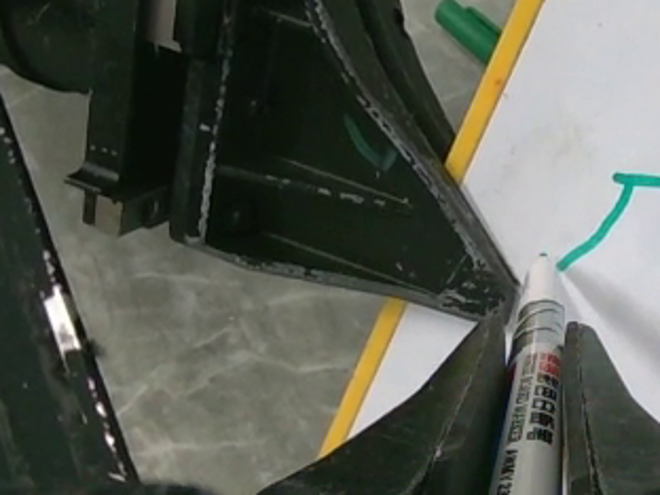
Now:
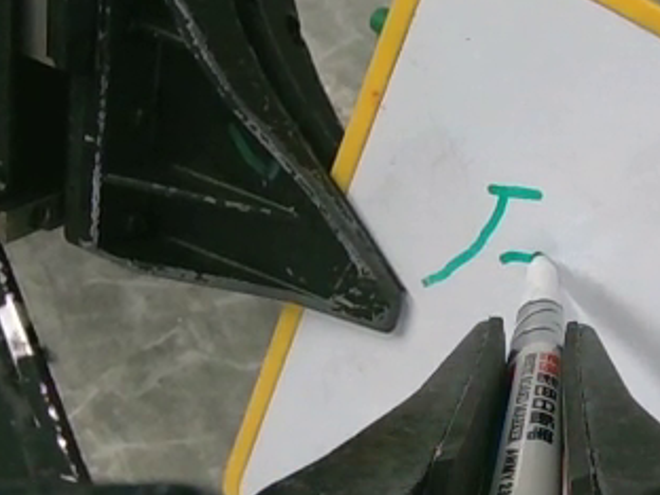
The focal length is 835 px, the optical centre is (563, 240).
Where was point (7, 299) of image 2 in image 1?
[54, 290]
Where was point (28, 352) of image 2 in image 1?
[76, 345]
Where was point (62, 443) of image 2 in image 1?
[110, 440]
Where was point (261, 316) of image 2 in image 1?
[315, 317]
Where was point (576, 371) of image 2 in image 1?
on the gripper
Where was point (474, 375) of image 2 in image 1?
on the gripper
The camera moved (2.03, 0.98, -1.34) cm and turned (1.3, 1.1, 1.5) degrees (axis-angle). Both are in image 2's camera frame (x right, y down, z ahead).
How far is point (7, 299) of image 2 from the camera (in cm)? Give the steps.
Same point in image 1: (54, 290)
Lens distortion: too large to triangulate
Depth by eye ≈ 36.2 cm
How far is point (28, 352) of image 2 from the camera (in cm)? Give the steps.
Same point in image 1: (76, 345)
Lens distortion: too large to triangulate
Depth by eye ≈ 35.5 cm
